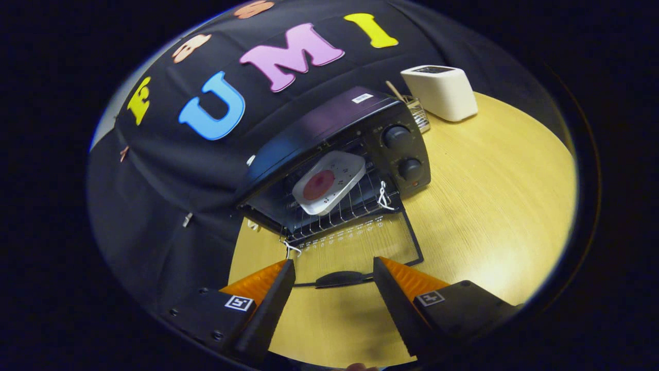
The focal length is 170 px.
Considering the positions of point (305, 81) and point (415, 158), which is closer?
point (415, 158)

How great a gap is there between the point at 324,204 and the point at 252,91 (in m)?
0.67

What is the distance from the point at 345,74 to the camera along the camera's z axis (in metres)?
0.55

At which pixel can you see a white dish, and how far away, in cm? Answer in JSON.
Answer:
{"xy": [339, 178], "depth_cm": 31.8}

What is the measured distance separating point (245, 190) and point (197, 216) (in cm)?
76.3

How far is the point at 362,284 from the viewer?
0.763 ft

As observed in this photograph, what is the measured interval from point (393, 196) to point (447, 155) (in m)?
0.19

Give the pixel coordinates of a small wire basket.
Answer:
[417, 111]

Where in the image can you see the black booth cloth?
(170, 170)

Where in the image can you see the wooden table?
(488, 180)

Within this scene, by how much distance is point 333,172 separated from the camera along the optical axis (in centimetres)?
34.0

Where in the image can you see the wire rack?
(355,206)

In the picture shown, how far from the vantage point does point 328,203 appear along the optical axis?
11.48 inches

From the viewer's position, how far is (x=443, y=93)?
274mm

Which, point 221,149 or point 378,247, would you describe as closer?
point 378,247

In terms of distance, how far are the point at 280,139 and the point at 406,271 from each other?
336mm

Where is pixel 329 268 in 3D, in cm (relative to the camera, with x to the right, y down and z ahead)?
(-0.9, 16.5, 29.2)

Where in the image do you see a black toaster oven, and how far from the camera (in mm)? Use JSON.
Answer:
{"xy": [329, 129], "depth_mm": 207}

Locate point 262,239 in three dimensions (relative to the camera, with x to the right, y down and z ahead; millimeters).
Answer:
(-231, 176, 490)

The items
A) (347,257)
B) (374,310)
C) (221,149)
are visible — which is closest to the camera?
(374,310)

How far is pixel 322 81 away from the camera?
567 mm

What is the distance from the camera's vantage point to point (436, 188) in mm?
274

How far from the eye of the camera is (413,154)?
216 mm
